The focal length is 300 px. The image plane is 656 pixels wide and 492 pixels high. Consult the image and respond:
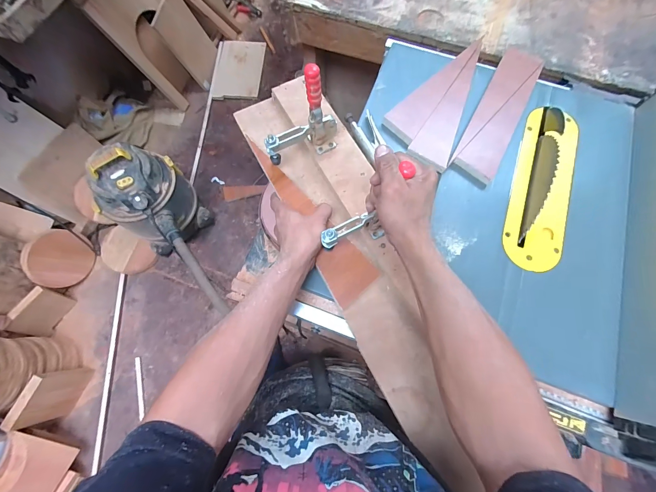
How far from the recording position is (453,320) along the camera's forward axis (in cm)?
30.7

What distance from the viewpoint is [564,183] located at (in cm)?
53.3

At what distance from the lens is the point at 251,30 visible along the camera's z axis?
6.035 feet

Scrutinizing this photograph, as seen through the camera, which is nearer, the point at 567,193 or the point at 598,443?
the point at 598,443

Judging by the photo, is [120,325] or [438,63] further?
[120,325]

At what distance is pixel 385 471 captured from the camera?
12.32 inches

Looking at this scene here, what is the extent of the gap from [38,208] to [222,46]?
128.1 cm

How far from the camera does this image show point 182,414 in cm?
27.8

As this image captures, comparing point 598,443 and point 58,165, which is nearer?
point 598,443

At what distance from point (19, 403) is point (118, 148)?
89.1cm

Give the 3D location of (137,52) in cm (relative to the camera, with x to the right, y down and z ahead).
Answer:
(-92.7, -94.5, 145.7)

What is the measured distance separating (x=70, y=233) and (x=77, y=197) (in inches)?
8.11

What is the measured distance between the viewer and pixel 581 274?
47.6cm

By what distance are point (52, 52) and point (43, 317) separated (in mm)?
1154

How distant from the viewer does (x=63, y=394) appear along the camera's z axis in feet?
3.600

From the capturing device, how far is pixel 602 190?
0.570 m

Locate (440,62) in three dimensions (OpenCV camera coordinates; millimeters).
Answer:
(226, -367, 599)

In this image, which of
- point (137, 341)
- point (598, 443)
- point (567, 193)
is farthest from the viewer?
point (137, 341)

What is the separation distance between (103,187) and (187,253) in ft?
1.103

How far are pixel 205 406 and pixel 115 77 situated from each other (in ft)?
6.205

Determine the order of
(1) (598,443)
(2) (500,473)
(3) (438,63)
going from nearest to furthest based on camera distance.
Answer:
(2) (500,473)
(1) (598,443)
(3) (438,63)

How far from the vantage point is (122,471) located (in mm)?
227

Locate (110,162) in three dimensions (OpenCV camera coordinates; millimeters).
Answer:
(-720, -276, 990)
